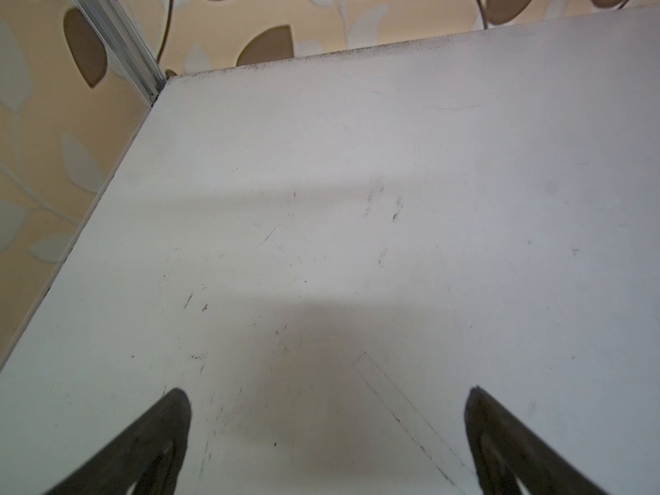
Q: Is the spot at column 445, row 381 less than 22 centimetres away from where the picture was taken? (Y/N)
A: Y
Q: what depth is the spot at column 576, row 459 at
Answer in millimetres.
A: 143 millimetres
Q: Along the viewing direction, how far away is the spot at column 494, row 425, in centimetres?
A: 7.7 centimetres
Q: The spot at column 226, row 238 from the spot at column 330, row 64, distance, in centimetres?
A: 27.5 centimetres
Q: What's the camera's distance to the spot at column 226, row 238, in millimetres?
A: 252 millimetres
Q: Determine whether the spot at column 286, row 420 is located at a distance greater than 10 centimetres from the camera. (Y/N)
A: Y
